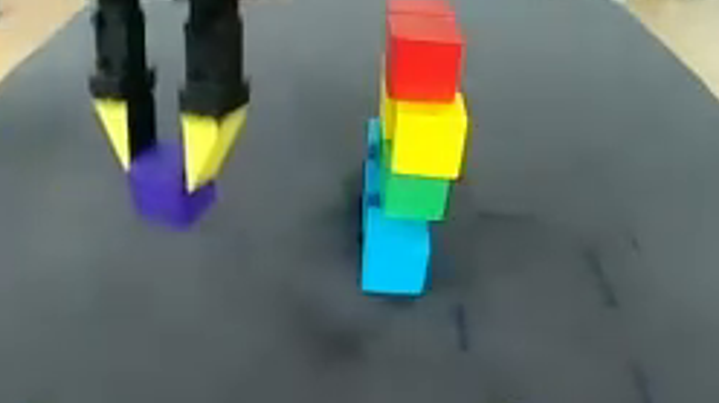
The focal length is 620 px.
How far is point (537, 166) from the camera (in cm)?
38.7
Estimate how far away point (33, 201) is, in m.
0.360
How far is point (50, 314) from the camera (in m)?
0.281
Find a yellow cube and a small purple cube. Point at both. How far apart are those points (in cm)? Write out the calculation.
Yellow cube: at (427, 131), depth ≈ 25.7 cm
Small purple cube: at (155, 175), depth ≈ 28.1 cm
Offset across the image ≈ 12.3 cm
Depth offset = 28.1 − 25.7 = 2.4 cm
Distance = √(offset across the image² + depth offset²) = √(12.3² + 2.4²) = 12.5 cm
